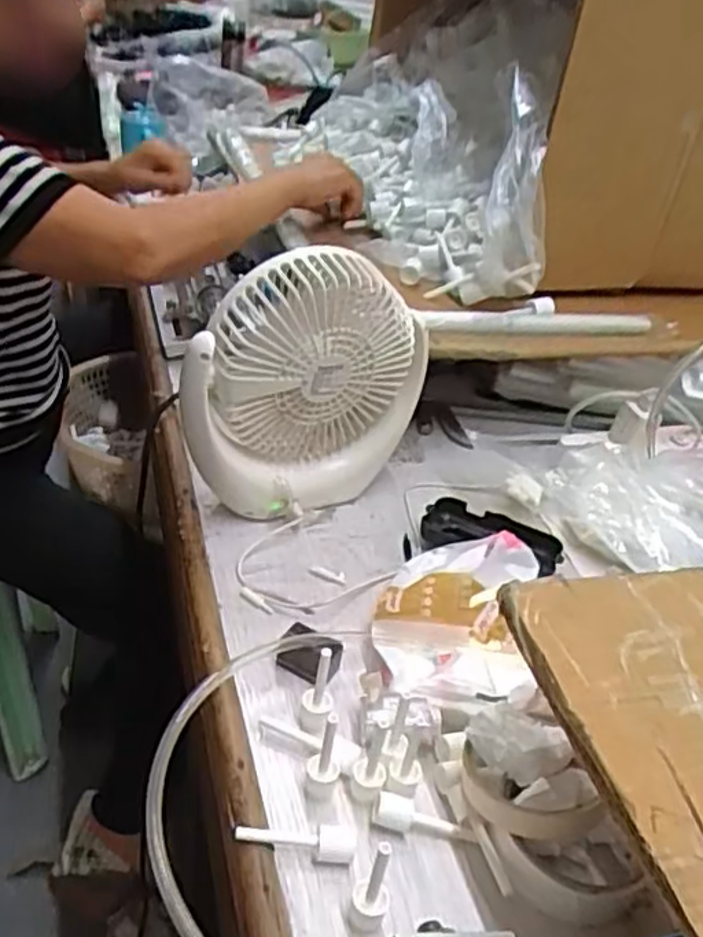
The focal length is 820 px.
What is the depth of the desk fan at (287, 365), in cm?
65.4
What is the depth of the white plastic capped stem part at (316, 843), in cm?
44.7
